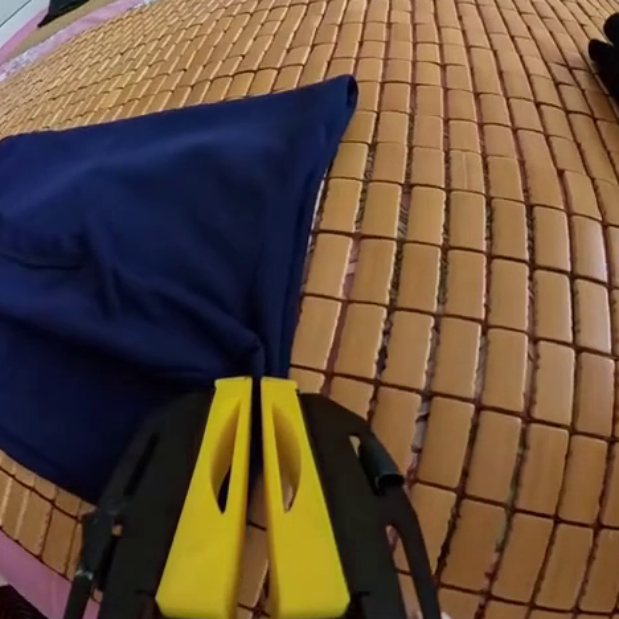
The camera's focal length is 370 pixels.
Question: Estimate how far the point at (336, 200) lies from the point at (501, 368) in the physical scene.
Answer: roughly 12.7 cm

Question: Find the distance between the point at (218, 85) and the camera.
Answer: roughly 32.0 cm

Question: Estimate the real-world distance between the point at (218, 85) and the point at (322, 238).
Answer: roughly 22.8 cm

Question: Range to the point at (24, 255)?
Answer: roughly 24.8 cm

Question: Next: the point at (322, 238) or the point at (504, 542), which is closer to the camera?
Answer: the point at (504, 542)

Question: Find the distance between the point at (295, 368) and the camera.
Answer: roughly 17.7 cm

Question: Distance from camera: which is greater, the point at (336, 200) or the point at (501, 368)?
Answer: the point at (336, 200)

